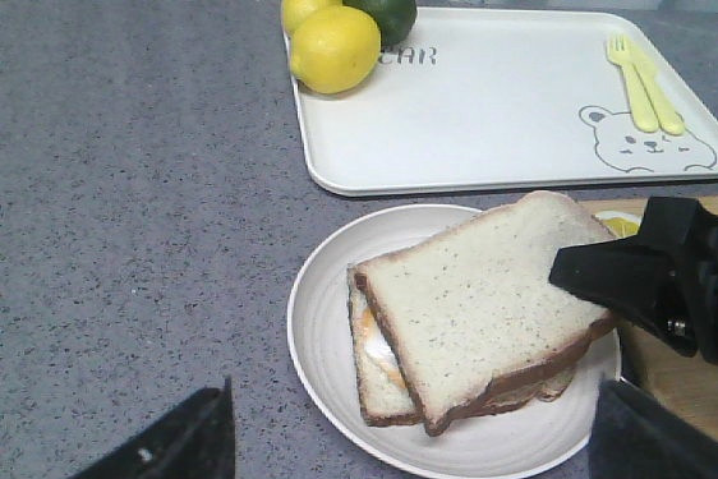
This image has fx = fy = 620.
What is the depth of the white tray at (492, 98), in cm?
59.2
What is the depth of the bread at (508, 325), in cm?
36.1
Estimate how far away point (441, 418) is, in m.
0.32
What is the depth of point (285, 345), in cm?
37.5
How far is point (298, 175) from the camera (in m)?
0.47
